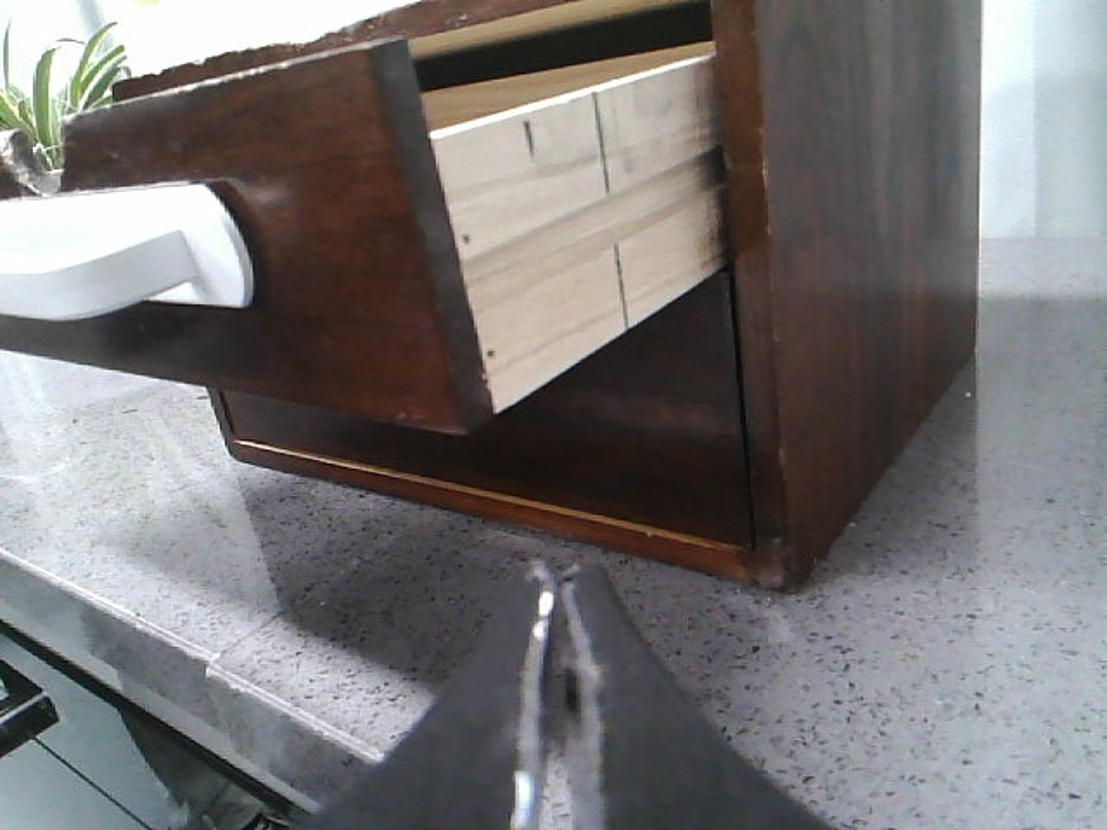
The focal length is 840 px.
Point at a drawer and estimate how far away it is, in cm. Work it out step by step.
Location: (455, 241)
Opposite edges: (361, 414), (365, 46)
Apparent span = sqrt((365 - 361)^2 + (414 - 46)^2) = 368 px
Real span ≈ 8.1 cm
Depth = focal length * real span / apparent span = 840 * 8.1 / 368 = 18.5 cm
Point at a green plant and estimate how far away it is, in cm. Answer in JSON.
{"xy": [37, 113], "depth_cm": 100.4}
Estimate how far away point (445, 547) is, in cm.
36.8
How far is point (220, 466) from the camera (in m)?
0.505
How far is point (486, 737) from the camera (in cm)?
7.3
